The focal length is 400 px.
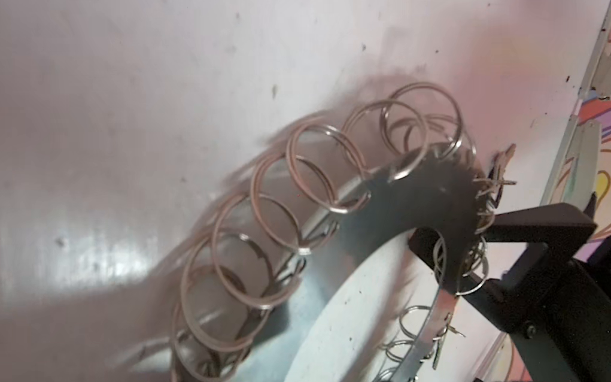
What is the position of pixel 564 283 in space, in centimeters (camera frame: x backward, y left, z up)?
(-19.7, -12.1, -4.0)

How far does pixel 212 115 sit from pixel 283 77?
0.062 ft

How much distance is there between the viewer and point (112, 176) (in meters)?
0.063

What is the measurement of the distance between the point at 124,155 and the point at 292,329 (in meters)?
0.064

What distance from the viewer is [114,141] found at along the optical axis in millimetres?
61

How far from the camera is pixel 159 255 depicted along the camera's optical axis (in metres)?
0.076

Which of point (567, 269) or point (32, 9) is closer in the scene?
point (32, 9)

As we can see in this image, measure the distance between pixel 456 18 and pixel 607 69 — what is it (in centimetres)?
47.5

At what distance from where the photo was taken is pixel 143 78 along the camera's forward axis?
6.0 centimetres

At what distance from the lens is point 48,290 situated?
0.062 m

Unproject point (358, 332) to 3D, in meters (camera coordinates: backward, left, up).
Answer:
(-0.169, -0.022, -0.054)

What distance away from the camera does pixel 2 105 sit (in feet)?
0.158

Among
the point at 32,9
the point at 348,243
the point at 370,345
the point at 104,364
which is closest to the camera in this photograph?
the point at 32,9

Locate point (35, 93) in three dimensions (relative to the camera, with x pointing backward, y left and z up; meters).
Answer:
(-0.051, 0.036, 0.012)

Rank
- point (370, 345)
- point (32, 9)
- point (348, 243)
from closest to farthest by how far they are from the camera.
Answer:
point (32, 9)
point (348, 243)
point (370, 345)

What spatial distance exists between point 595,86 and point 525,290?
0.427m

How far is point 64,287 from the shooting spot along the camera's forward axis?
0.208ft

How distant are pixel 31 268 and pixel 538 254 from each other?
0.201m

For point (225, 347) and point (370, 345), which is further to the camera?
point (370, 345)

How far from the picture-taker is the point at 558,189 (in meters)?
0.536

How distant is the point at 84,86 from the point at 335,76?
59mm

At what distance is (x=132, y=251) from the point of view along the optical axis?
0.071 metres

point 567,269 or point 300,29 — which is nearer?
point 300,29
